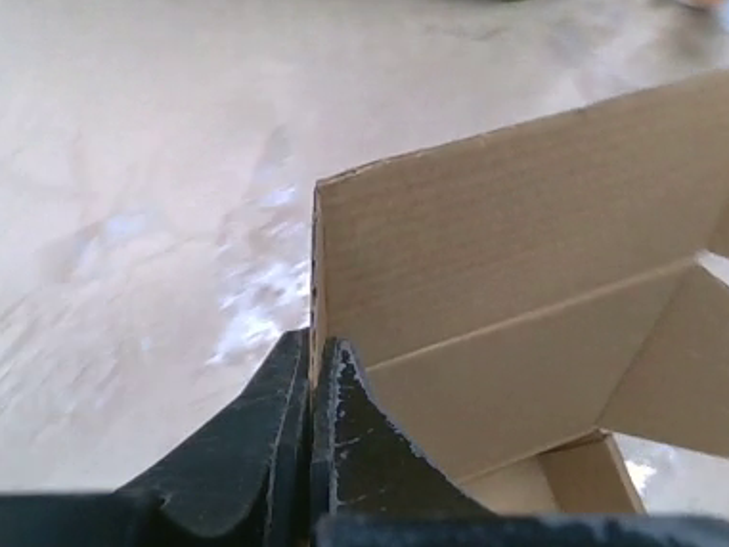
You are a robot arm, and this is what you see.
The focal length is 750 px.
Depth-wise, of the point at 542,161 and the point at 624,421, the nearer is the point at 542,161.
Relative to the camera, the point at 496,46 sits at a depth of 38.2cm.
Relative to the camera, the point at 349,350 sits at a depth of 13.3cm.
